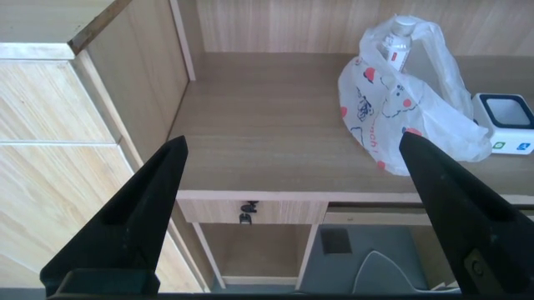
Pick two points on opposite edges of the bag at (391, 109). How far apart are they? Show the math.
Physical size ≈ 24.4 cm
Edges: (349, 129), (461, 77)
Size in the image = √((461 − 349)² + (129 − 77)²) = 123 px
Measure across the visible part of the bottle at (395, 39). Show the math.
Physical size ≈ 4.7 cm
Edges: (386, 35), (410, 46)
Size in the image = √((410 − 386)² + (46 − 35)²) = 26 px
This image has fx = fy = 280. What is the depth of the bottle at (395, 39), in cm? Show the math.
Depth = focal length × physical size / size in the image = 280 × 4.7 / 26 = 50.6 cm
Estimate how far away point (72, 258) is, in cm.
7.0
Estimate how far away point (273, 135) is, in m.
0.544
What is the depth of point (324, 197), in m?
0.469
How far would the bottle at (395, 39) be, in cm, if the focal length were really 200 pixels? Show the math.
Depth = focal length × physical size / size in the image = 200 × 4.7 / 26 = 36.2 cm
